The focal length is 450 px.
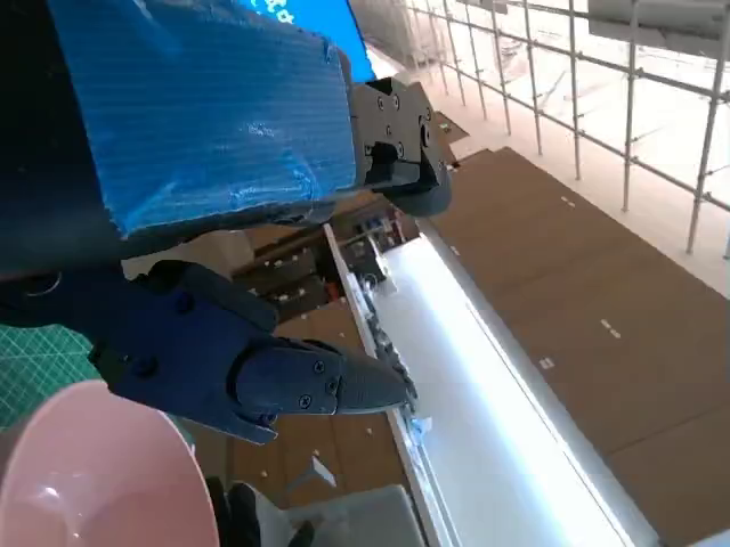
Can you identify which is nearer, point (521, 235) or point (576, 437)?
point (576, 437)

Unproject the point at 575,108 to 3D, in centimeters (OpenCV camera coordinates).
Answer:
(163.7, -129.6, 343.0)

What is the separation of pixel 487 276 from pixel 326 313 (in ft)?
3.153

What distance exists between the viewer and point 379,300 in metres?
3.083

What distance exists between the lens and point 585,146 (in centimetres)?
348.3

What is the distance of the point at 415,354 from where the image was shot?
262.6cm

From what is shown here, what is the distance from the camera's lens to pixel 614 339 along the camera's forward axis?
6.340 feet

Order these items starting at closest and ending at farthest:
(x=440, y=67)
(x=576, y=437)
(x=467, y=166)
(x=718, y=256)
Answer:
(x=576, y=437) → (x=718, y=256) → (x=467, y=166) → (x=440, y=67)

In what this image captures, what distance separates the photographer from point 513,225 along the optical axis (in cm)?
275.9

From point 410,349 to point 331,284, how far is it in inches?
28.62

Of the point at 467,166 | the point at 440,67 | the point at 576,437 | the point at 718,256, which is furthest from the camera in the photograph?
the point at 440,67

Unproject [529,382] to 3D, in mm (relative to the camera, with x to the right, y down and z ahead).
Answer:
(746, 476, 2002)

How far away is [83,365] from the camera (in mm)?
429

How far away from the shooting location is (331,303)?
108.39 inches

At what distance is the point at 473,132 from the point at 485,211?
159.0 centimetres

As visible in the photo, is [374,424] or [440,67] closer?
[374,424]

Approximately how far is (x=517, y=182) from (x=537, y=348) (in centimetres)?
144.0

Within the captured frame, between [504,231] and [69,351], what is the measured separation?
2619 millimetres

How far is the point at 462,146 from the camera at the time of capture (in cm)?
405.6

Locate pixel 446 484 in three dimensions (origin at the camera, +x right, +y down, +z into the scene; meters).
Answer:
(0.374, 0.942, 2.007)

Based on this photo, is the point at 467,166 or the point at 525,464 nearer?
the point at 525,464

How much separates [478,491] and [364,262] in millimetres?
1783

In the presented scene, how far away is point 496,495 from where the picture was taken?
189.7 centimetres
